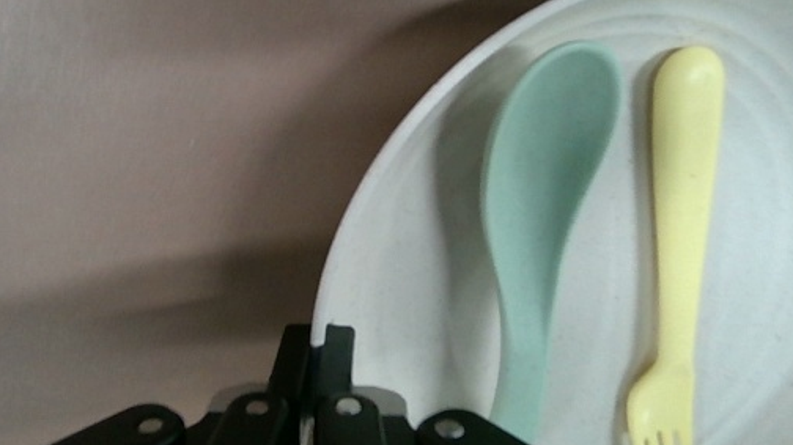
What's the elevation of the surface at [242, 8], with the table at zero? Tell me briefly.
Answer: Measured up from the table, the surface at [242, 8] is at 0.0 inches.
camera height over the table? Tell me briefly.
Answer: The camera is 6.4 inches above the table.
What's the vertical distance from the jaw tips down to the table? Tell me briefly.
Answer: To bring its tips level with the table, the hand must descend 0.9 inches.
